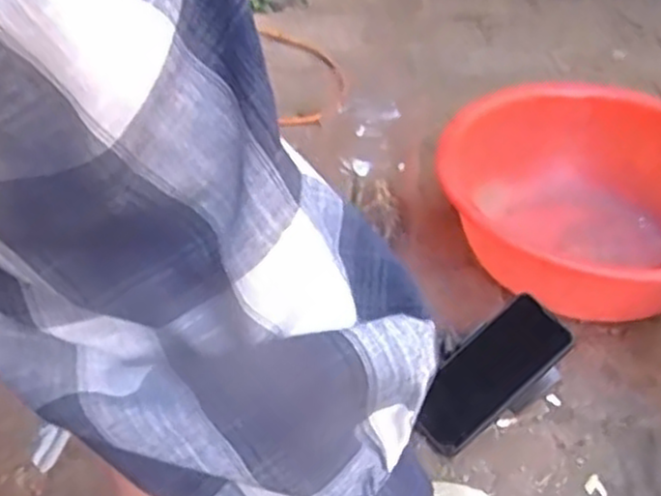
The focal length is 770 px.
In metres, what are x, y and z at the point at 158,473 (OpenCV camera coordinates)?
(-0.080, 0.107, 0.361)

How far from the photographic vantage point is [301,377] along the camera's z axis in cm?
32.3

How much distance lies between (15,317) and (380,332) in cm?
16.3

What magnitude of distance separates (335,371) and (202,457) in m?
0.067

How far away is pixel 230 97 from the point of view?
0.305 m

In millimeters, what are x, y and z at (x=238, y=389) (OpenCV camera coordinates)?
(-38, 61, 325)

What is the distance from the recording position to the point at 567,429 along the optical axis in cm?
70.0

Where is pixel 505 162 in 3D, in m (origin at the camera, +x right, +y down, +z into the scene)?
(0.210, -0.097, 0.912)

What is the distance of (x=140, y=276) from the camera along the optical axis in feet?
1.088

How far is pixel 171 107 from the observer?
0.295 m

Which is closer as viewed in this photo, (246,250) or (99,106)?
(99,106)

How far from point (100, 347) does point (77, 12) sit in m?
0.163

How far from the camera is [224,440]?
32.1 centimetres

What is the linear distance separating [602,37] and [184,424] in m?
1.236

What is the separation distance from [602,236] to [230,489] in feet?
2.224

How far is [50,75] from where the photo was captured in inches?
10.19

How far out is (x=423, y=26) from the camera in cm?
139.1

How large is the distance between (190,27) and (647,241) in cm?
73.6

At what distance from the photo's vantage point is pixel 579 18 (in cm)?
139.1
